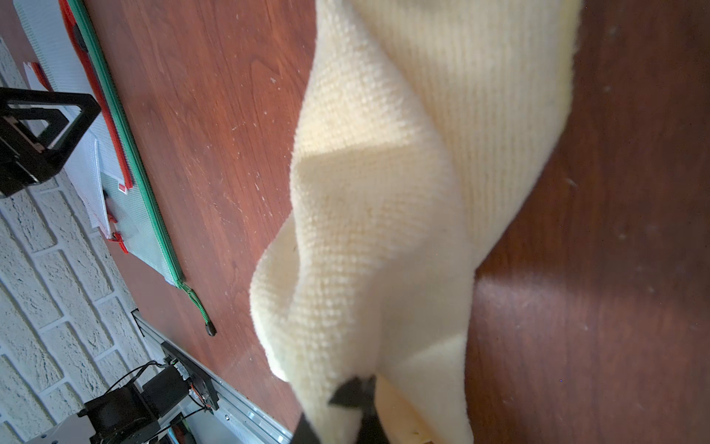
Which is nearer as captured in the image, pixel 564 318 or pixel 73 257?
pixel 564 318

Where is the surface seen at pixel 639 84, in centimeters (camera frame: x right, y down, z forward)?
(7.4, -3.1, 6.2)

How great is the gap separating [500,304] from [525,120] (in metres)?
0.065

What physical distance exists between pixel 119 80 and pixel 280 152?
0.675 ft

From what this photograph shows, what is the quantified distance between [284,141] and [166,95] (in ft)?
0.414

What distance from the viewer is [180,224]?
0.260m

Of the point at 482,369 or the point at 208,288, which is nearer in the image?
the point at 482,369

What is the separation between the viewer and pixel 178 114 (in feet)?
0.625

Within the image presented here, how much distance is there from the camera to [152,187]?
26.8 cm

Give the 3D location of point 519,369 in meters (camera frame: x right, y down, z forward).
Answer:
(0.074, 0.059, 0.105)

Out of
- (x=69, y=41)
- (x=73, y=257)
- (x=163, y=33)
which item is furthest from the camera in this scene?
(x=73, y=257)

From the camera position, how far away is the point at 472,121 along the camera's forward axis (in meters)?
0.078

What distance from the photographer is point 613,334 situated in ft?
0.270

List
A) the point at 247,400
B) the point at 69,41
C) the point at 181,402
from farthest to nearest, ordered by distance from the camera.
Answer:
the point at 181,402, the point at 247,400, the point at 69,41

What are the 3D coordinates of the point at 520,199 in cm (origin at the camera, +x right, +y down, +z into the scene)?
(5.9, -0.6, 8.3)

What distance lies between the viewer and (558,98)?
0.070 metres

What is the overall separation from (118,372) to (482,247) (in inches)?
35.24

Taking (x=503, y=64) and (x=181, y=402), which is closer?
(x=503, y=64)

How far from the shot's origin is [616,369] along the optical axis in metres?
0.085

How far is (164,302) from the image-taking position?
40.8cm

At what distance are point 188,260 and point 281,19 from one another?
258 millimetres

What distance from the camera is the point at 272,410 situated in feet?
0.967

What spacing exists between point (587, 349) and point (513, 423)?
0.054m
